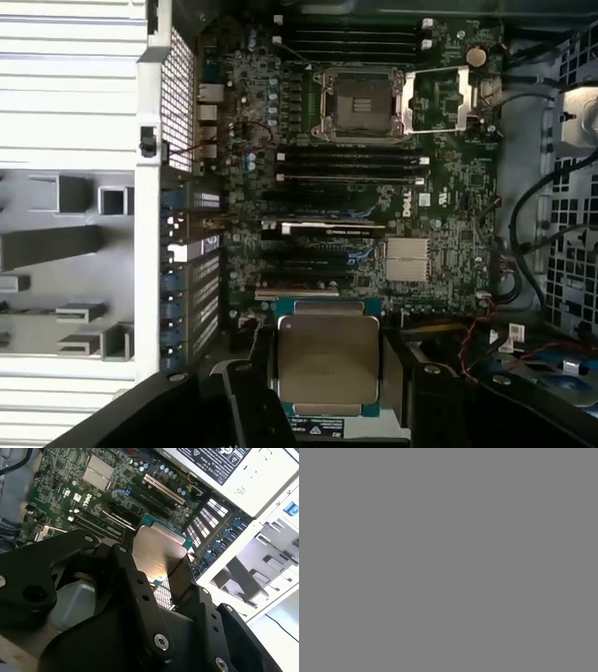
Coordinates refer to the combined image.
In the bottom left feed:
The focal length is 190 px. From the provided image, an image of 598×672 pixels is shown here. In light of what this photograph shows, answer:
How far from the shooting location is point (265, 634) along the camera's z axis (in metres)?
0.637

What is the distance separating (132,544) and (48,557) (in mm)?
63

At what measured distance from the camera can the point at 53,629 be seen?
2.48 inches

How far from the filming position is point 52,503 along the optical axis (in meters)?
0.355

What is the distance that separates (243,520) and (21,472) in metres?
0.389

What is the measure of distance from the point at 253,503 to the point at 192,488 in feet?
0.422

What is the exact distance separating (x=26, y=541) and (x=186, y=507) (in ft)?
1.128

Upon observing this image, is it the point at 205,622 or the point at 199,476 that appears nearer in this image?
the point at 205,622

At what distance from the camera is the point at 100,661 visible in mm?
56

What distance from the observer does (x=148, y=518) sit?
0.435 ft

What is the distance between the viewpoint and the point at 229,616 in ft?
0.348

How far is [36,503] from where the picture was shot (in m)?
0.354

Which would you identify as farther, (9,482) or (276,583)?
(276,583)

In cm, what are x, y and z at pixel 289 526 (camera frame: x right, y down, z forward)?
(31.5, -7.5, 40.8)

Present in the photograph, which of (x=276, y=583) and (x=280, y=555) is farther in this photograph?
(x=276, y=583)

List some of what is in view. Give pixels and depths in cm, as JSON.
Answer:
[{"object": "chip", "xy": [156, 552], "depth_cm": 14.5}]

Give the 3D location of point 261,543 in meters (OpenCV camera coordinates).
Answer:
(0.261, -0.037, 0.425)

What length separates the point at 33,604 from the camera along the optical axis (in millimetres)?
58
